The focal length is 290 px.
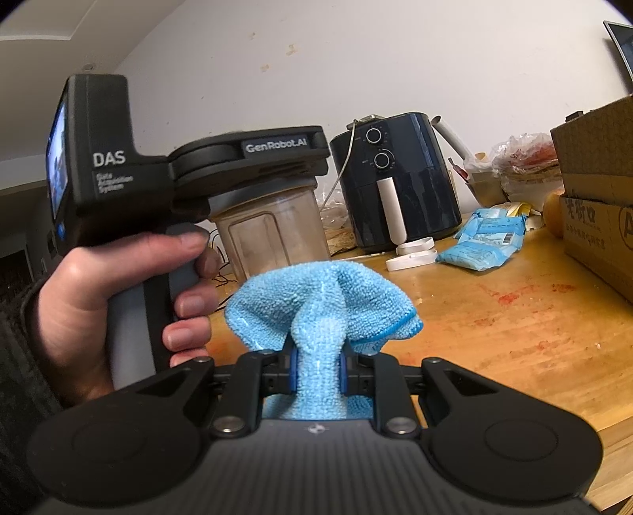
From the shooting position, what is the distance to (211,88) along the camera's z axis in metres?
1.20

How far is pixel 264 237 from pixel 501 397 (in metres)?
0.19

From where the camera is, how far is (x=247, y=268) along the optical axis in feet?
0.74

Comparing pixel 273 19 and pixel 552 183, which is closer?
pixel 552 183

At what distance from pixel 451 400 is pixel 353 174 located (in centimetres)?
62.7

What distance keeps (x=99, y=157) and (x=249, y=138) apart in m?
0.07

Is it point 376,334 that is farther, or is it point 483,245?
point 483,245

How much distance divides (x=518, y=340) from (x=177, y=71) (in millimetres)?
1807

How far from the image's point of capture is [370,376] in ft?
0.29

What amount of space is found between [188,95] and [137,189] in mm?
1550

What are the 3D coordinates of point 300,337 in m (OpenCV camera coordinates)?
(-0.005, 0.026, 0.109)

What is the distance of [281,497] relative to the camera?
0.04 meters

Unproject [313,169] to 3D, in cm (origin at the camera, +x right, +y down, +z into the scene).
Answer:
(0.0, -7.5, 21.4)

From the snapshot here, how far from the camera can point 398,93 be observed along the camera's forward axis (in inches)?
36.45

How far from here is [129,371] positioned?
0.12m

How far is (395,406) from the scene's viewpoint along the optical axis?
0.06m

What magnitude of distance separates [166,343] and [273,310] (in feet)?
0.21

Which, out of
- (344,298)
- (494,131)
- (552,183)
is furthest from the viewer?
(494,131)

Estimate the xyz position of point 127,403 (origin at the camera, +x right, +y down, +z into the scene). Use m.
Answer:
(-0.046, 0.033, 0.056)

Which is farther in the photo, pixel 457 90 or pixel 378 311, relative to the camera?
pixel 457 90

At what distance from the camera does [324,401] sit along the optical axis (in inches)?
3.69

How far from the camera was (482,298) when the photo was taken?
11.19 inches

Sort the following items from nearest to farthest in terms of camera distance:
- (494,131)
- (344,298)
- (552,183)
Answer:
(344,298)
(552,183)
(494,131)
